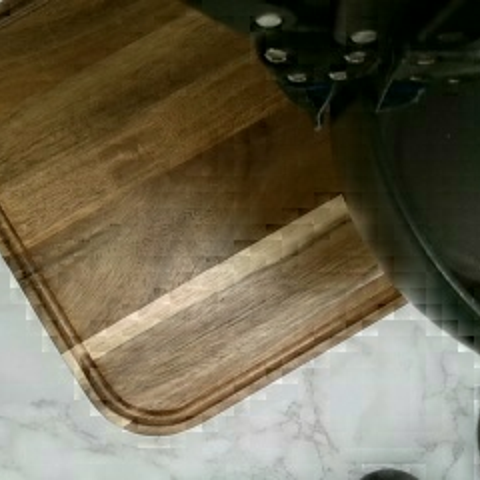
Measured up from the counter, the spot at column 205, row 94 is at 1.5 centimetres.
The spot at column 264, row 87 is 1.6 centimetres above the counter.
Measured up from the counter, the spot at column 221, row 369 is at 1.5 centimetres.
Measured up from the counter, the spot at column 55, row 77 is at 1.5 centimetres.
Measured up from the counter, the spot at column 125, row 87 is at 1.5 centimetres.
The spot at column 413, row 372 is 0.0 centimetres above the counter.
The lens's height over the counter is 43.9 centimetres.
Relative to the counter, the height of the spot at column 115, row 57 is 1.5 centimetres.
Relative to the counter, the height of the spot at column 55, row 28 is 1.6 centimetres.
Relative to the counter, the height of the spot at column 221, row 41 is 1.6 centimetres.
